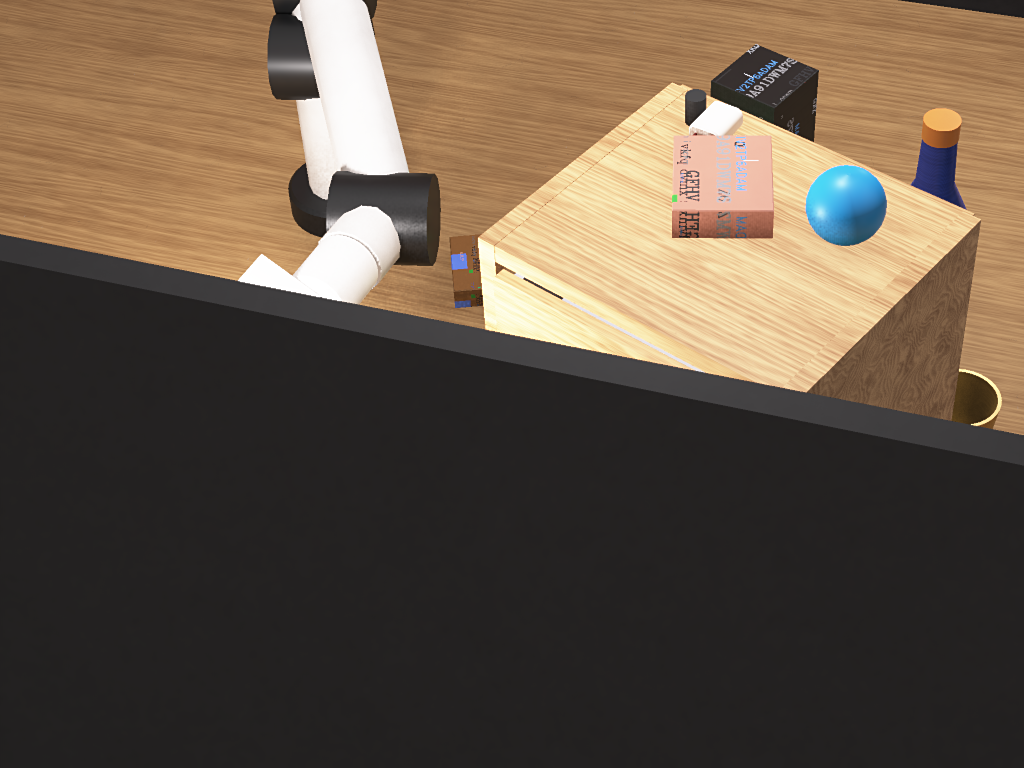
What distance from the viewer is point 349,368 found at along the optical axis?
1065 mm

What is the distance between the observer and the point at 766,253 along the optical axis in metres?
1.413

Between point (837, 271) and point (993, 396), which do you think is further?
point (993, 396)

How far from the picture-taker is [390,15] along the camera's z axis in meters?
2.260

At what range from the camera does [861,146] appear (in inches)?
80.60

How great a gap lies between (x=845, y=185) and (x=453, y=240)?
2.081 feet

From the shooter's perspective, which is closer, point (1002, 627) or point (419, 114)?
point (1002, 627)

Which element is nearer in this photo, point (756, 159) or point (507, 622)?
point (507, 622)

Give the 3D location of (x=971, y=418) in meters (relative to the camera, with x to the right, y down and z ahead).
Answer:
(0.397, 0.030, 1.718)

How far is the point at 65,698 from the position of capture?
4.655 feet

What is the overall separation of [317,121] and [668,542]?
936mm

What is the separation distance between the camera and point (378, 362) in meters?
1.054

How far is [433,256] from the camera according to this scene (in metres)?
1.760

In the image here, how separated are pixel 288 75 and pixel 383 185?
0.201 metres

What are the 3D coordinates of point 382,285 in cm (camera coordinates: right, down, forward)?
(-12.6, -9.6, 193.4)

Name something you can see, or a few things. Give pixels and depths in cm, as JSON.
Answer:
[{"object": "ball", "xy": [846, 205], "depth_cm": 137.4}, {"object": "plug", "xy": [717, 121], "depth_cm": 149.5}]

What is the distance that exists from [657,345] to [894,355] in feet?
0.575

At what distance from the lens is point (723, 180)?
1.431 m
